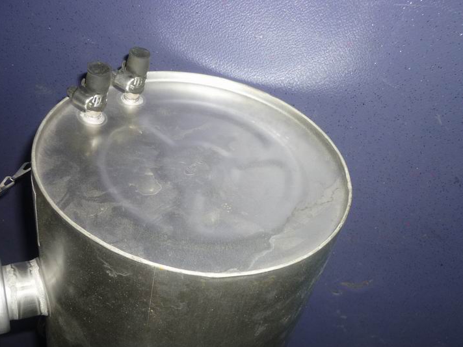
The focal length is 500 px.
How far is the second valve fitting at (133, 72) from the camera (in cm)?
53.1
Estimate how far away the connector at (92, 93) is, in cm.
49.3
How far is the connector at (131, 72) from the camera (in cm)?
53.1
